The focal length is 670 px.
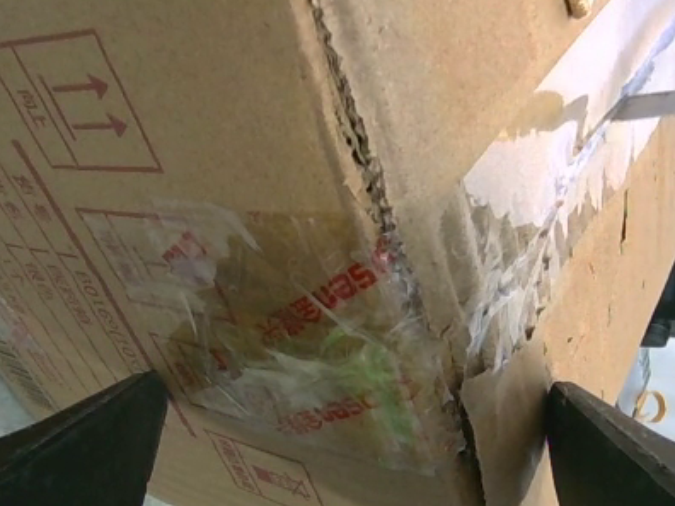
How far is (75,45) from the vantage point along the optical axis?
0.322 ft

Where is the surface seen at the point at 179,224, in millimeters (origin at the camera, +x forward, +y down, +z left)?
(109, -4, 25)

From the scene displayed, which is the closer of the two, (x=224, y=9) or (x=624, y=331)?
(x=224, y=9)

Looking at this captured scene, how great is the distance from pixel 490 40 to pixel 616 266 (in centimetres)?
9.7

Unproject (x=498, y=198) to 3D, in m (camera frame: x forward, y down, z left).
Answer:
(0.112, -0.009, -0.027)

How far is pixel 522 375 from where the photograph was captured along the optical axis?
128 millimetres

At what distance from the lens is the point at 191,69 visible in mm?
88

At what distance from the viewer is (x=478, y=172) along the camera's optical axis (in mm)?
106

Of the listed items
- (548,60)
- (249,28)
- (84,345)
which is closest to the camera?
(249,28)

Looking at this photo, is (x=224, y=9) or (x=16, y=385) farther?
(x=16, y=385)

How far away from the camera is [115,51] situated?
0.309 ft

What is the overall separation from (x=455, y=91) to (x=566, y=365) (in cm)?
8.2

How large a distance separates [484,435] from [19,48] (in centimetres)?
9.8

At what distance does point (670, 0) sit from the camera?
18.9 cm

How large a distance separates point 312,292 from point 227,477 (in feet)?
0.274

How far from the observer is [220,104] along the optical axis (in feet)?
0.290

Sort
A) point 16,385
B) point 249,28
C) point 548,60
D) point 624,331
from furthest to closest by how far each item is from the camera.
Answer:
point 16,385, point 624,331, point 548,60, point 249,28

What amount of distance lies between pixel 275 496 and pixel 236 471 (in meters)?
0.011

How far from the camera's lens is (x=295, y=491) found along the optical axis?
5.72 inches

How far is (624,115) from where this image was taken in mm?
165

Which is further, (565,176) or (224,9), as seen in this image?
(565,176)

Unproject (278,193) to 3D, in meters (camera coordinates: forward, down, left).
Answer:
(0.092, -0.008, 0.008)

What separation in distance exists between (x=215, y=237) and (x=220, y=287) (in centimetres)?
1.1
